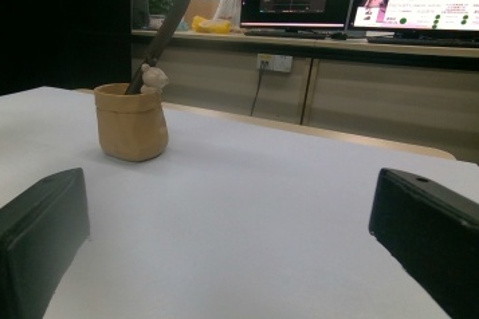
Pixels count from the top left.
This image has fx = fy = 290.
Operator: Report the depth value at the tan bag-shaped cup seen at (132, 126).
Robot: Around 32.2 centimeters.
Operator: is the tan bag-shaped cup seen at (132, 126) thinner than 10 centimeters across
Reply YES or NO.
Robot: YES.
